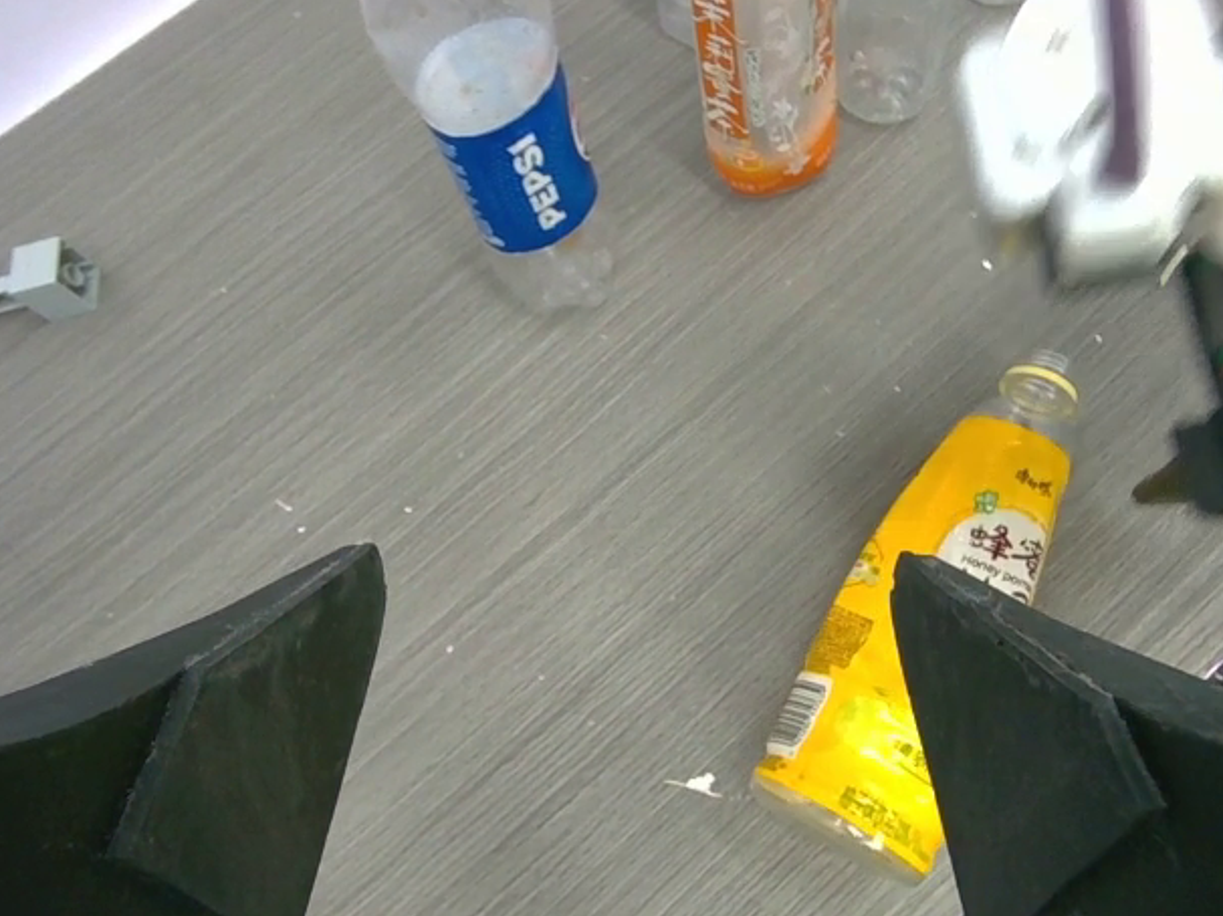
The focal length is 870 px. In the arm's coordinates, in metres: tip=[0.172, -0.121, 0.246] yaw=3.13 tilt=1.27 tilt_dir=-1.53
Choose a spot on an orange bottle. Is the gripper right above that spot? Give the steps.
Orange bottle: pixel (765, 69)
Spot straight below the gripper: (733, 713)
Error right in the picture ~ 0.031 m
Error up in the picture ~ 0.253 m
Picture right, in the arm's axes = (cos(yaw), sin(yaw)) = (cos(3.13), sin(3.13)) = (-1.000, 0.012)
Picture up, in the arm's axes = (-sin(yaw), cos(yaw)) = (-0.012, -1.000)
Move = error right * picture right + error up * picture up = 0.031 * (-1.000, 0.012) + 0.253 * (-0.012, -1.000) = (-0.034, -0.253) m
Target = tip + move = (0.172, -0.121) + (-0.034, -0.253) = (0.138, -0.374) m
Distance to move = sqrt((-0.034)**2 + (-0.253)**2) = 0.255 m
Lined up (within 0.02 m)? 0.255 >= 0.02, so no
